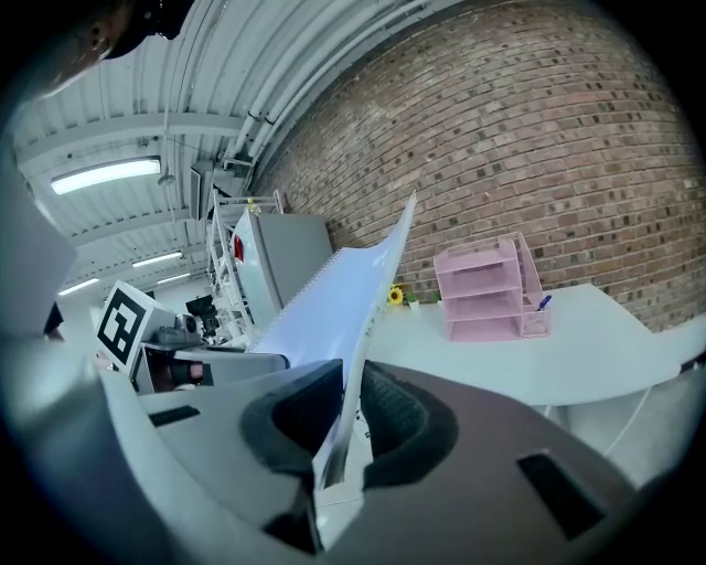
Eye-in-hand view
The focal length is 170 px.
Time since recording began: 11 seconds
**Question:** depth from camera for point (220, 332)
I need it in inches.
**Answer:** Roughly 120.9 inches

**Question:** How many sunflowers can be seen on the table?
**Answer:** One

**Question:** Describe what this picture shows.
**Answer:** A gripper holds an open spiral-bound notebook near a white table with a pink desk organizer on it, in a room with a brick wall and a white metal ceiling.

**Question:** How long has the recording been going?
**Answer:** 11 seconds

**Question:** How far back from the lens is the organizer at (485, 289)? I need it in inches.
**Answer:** Roughly 15.4 inches

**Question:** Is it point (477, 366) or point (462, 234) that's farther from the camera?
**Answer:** Point (462, 234)

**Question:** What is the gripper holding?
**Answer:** A spiral-bound notebook

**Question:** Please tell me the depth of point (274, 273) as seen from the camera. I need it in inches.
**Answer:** Roughly 32.9 inches

